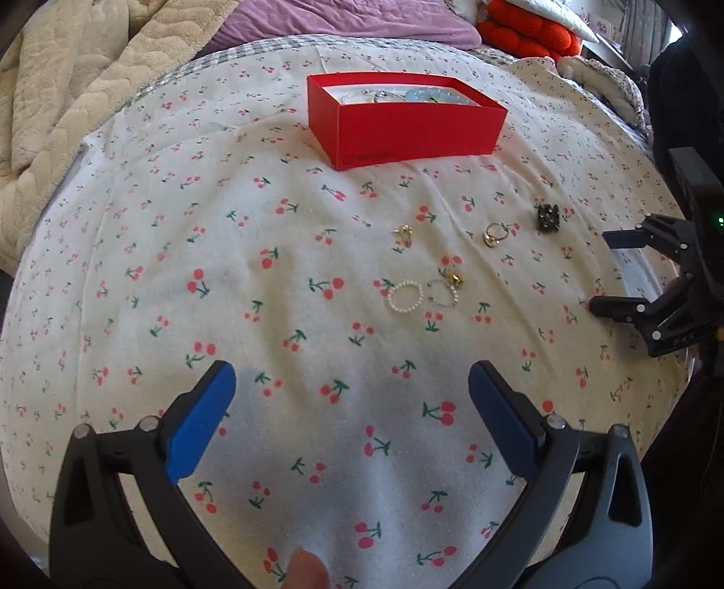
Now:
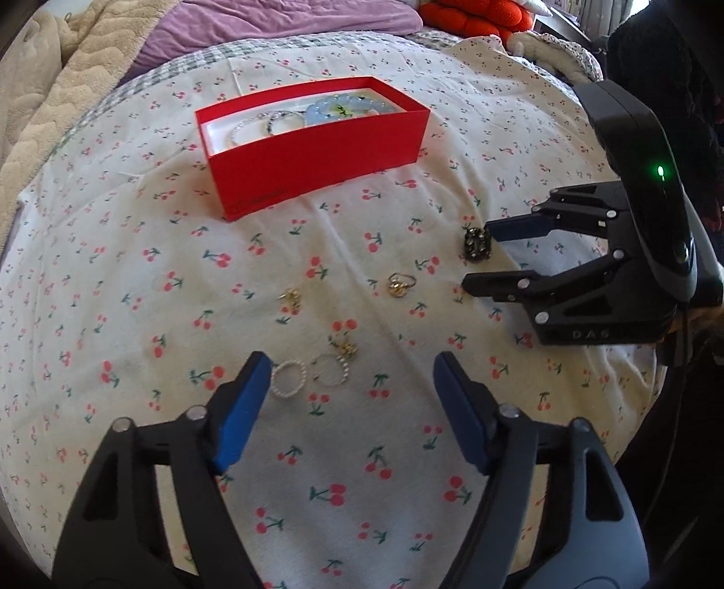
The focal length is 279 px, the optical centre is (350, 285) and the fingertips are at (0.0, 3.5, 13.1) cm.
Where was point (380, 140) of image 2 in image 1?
[467, 128]
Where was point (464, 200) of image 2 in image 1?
[535, 185]
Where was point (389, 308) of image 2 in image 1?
[486, 254]
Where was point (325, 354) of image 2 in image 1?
[437, 280]
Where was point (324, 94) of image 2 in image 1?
[416, 86]
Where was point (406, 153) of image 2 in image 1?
[485, 144]
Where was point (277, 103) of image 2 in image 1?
[377, 85]
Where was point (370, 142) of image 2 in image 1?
[459, 129]
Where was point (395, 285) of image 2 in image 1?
[489, 237]
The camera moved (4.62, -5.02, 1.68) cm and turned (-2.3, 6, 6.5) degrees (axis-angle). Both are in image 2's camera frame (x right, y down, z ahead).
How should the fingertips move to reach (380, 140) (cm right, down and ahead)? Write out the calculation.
In image 1: (467, 128)
Lens distortion: too large to triangulate
Depth by eye ≈ 19.5 cm
Right of the camera ≈ 2.3 cm
Down from the camera ≈ -11.3 cm
Offset = (right, down, depth) − fingertips = (2.3, -11.3, 19.5) − (0.0, 3.5, 13.1) = (2.3, -14.8, 6.4) cm
Between the fingers? no
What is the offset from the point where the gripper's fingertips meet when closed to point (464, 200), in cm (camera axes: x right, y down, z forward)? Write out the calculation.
In image 1: (535, 185)
Lens distortion: too large to triangulate
Depth by eye ≈ 20.4 cm
Right of the camera ≈ 9.1 cm
Down from the camera ≈ -6.9 cm
Offset = (right, down, depth) − fingertips = (9.1, -6.9, 20.4) − (0.0, 3.5, 13.1) = (9.1, -10.4, 7.3) cm
Between the fingers? no
